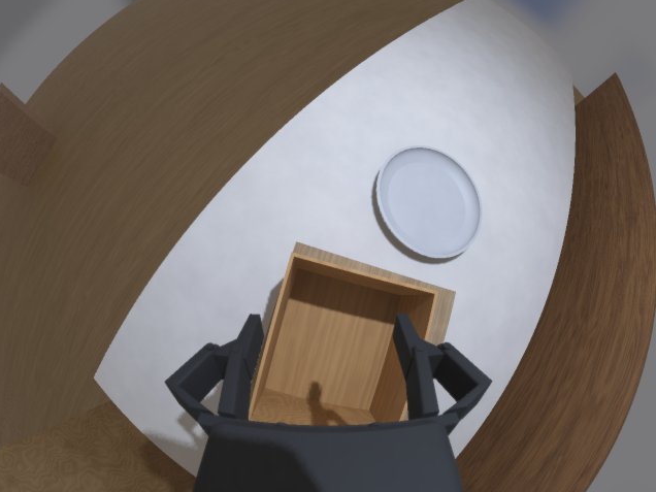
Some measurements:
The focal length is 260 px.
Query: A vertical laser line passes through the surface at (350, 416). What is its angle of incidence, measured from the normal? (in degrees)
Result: 90
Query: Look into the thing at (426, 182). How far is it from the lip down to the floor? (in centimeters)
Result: 1.9
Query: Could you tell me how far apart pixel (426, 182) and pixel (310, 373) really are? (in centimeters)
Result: 34.1
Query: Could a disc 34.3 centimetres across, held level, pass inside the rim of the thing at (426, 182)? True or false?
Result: false
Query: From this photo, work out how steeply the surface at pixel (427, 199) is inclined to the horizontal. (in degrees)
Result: 0
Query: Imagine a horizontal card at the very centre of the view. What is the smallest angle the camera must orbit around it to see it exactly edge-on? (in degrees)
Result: 78
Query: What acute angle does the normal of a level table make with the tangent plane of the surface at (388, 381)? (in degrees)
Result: 0
